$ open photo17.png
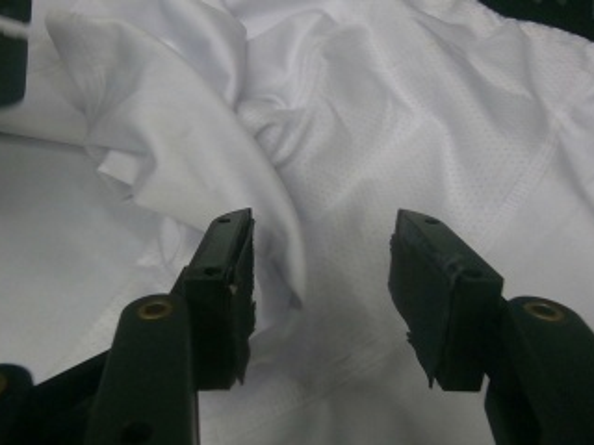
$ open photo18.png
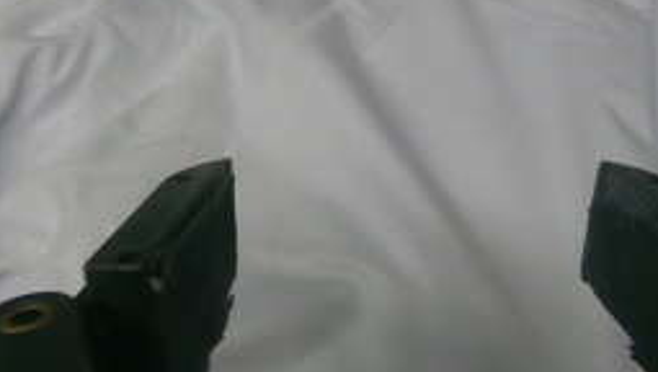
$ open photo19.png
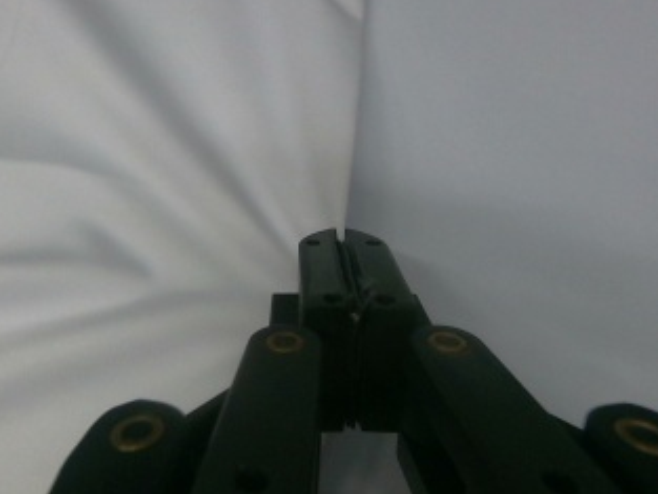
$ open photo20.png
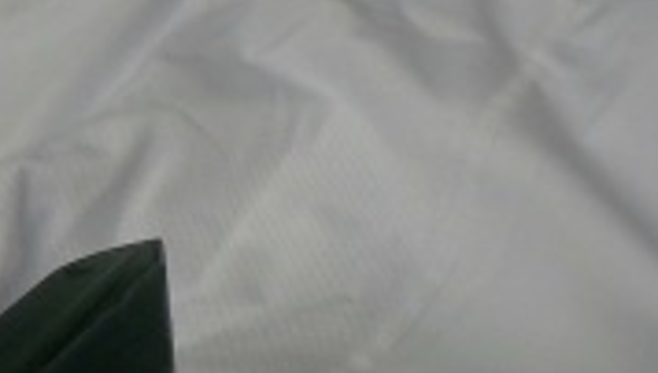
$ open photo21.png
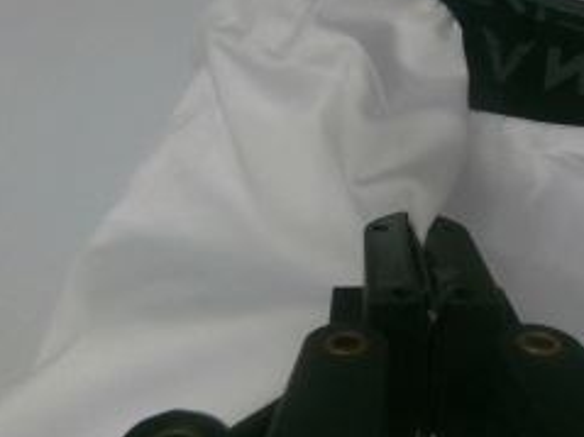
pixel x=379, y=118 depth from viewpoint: 133 millimetres
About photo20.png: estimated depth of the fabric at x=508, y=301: 176 millimetres
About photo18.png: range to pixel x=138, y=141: 200 millimetres
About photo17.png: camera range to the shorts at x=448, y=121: 166 millimetres
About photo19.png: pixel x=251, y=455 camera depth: 51 millimetres
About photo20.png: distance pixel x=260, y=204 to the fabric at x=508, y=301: 70 millimetres
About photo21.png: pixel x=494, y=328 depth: 72 millimetres
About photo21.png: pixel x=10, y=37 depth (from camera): 253 millimetres
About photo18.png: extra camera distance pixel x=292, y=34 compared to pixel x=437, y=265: 56 millimetres
